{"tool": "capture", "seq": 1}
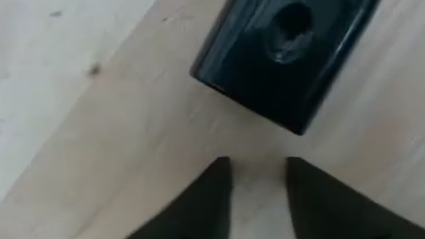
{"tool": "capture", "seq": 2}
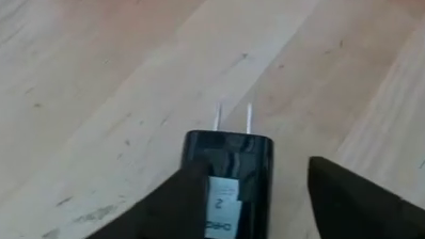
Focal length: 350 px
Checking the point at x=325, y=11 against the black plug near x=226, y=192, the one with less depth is the black plug near x=226, y=192.
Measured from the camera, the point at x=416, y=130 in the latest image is 14 cm away.
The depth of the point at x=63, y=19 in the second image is 15 cm.
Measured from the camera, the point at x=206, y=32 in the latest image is 15 cm away.
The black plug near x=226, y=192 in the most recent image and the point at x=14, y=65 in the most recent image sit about 11 cm from each other.
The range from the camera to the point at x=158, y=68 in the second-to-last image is 11 cm.
